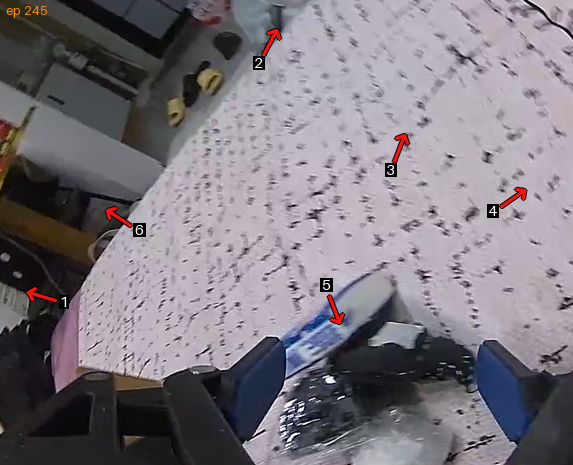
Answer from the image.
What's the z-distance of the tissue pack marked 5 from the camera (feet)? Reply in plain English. Maybe 0.7 feet.
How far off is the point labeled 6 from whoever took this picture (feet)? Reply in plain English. I'd estimate 6.1 feet.
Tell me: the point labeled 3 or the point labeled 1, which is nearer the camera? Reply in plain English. That would be the point labeled 3.
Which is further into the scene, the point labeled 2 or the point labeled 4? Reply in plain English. The point labeled 2 sits farther back.
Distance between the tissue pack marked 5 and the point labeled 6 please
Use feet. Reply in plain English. About 5.9 feet apart.
